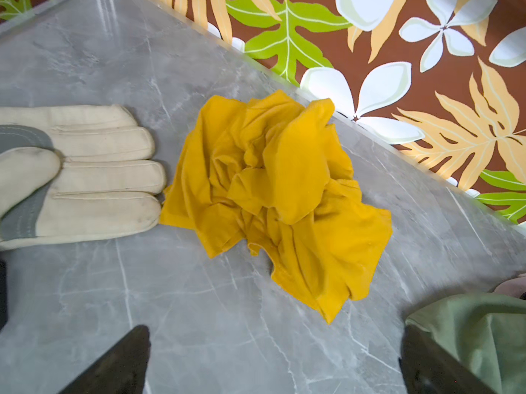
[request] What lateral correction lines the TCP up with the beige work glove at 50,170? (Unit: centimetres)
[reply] Measured left/right from the fingertips, the beige work glove at 50,170 sits 19.8 centimetres left.
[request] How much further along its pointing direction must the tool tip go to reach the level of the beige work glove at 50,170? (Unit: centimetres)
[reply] The approach depth from the fingertips to the beige work glove at 50,170 is about 15.4 centimetres.
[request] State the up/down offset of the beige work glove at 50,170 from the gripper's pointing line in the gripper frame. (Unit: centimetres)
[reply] The up/down offset of the beige work glove at 50,170 from the tool axis, in the tool frame, is 0.7 centimetres up.
